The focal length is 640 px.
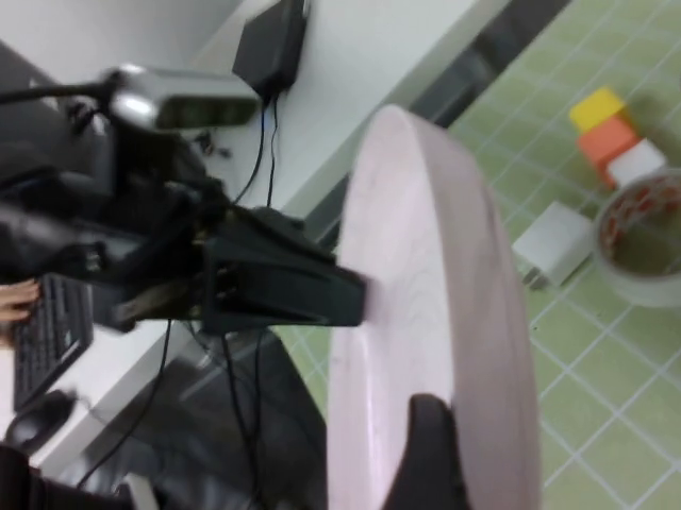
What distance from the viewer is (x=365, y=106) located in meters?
0.742

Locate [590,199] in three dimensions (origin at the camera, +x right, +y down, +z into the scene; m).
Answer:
(0.200, -0.056, 0.516)

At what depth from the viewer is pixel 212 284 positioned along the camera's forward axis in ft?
0.926

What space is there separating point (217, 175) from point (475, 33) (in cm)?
40.3

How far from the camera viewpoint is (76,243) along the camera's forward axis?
302 mm

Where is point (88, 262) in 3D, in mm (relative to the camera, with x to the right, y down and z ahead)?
(-115, -3, 299)

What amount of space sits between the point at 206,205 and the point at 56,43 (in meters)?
1.077

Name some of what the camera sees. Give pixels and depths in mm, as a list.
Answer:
- tape roll (644, 239): 468 mm
- white charger (559, 242): 482 mm

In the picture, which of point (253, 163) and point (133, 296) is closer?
point (133, 296)

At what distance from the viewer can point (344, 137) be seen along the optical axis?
2.441ft

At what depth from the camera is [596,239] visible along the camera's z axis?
45.3 cm

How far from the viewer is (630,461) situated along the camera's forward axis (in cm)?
40.1

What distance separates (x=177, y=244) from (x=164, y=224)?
1.1 cm

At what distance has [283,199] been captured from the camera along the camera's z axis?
765 mm

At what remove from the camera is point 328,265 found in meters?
0.286

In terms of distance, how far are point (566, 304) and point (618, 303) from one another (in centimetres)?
3.8

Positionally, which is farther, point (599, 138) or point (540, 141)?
point (540, 141)

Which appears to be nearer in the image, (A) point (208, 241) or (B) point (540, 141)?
(A) point (208, 241)
